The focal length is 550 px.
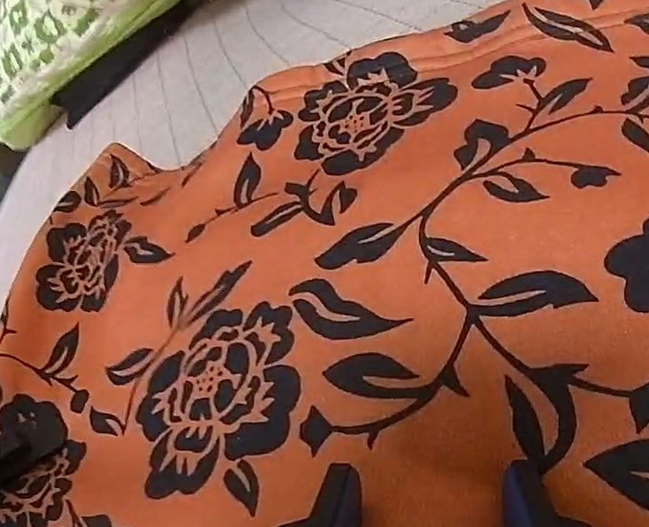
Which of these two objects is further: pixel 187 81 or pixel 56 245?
pixel 187 81

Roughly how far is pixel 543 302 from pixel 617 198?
38 millimetres

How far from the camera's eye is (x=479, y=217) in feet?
0.501

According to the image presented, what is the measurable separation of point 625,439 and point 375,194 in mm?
118

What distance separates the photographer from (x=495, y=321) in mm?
129

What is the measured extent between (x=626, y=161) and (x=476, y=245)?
0.169 ft

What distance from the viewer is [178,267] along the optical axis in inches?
9.17

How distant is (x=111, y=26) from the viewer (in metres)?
0.481

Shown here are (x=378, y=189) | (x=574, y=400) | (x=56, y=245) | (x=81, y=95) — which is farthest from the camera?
(x=81, y=95)

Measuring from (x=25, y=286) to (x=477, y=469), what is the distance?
9.87 inches

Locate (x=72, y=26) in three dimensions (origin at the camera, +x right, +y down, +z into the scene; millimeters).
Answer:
(-260, -240, 469)

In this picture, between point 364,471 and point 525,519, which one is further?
point 364,471

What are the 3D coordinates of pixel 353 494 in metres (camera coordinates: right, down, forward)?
(0.005, 0.047, 0.104)

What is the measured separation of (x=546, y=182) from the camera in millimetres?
148

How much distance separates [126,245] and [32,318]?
6.3cm

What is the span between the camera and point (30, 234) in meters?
0.506

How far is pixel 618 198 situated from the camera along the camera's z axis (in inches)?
5.16

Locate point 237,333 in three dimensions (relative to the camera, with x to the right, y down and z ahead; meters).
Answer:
(-0.030, 0.023, 0.181)

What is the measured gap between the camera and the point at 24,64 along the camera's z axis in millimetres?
516

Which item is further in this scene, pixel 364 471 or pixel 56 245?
pixel 56 245

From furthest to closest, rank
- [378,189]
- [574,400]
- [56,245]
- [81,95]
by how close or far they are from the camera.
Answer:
[81,95] → [56,245] → [378,189] → [574,400]

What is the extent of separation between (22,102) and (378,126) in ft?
1.791

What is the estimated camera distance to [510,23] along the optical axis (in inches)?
8.32
